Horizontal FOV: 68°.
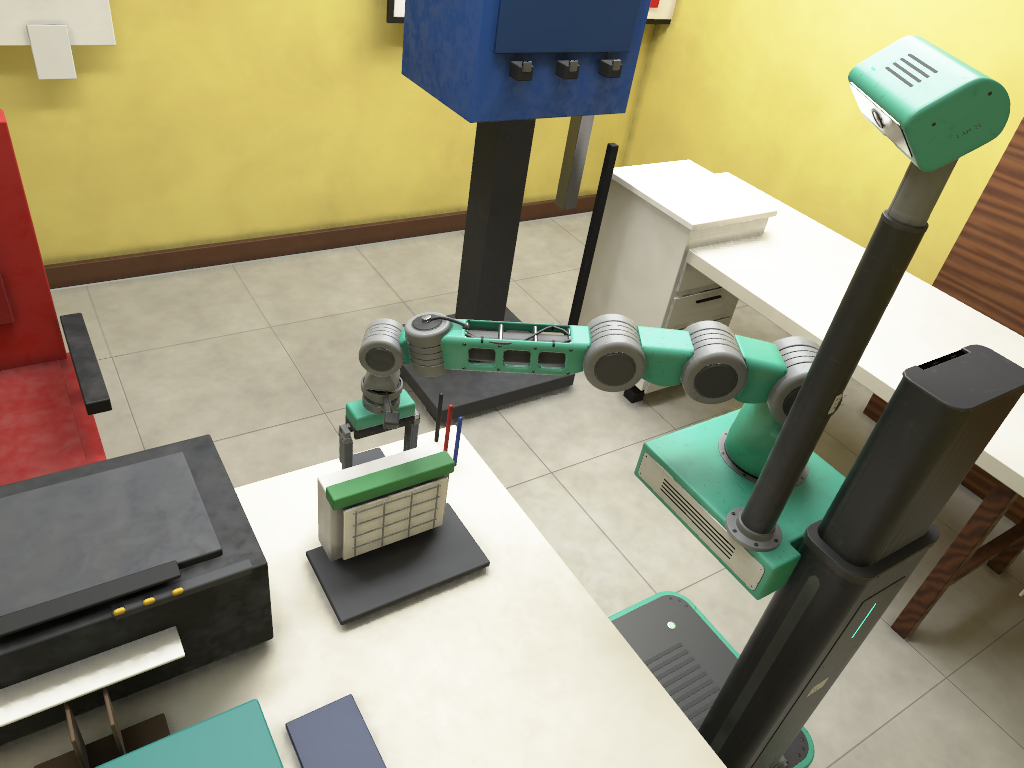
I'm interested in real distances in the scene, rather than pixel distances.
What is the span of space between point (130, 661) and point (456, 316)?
6.907ft

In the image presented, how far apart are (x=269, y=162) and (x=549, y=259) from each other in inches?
57.09

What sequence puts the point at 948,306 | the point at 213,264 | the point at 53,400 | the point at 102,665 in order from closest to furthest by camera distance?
the point at 102,665 < the point at 53,400 < the point at 948,306 < the point at 213,264

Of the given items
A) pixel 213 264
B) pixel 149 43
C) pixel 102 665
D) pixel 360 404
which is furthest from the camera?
pixel 213 264

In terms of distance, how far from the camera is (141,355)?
9.422ft

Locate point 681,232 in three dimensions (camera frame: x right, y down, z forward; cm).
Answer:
(58.2, -52.0, 259.8)

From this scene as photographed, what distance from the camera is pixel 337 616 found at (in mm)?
1215

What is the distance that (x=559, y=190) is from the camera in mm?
2826

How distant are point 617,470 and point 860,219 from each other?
1.636 m

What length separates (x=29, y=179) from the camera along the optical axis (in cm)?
289.0

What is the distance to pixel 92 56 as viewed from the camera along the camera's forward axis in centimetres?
276.9

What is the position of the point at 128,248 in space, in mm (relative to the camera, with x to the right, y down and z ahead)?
(-1640, -580, 3239)

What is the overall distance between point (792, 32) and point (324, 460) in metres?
2.744

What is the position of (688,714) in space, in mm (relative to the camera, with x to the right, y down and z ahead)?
(403, 755, 1730)

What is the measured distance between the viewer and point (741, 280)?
2479 mm

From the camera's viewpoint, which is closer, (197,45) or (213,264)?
(197,45)

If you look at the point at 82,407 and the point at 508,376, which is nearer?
the point at 82,407

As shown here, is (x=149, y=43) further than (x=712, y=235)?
Yes

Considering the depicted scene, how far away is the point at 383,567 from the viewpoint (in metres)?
1.301

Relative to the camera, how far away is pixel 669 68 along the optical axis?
4020 millimetres

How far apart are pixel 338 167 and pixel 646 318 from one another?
1.673 m

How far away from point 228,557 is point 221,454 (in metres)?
1.567

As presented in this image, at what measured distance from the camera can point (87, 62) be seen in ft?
9.093
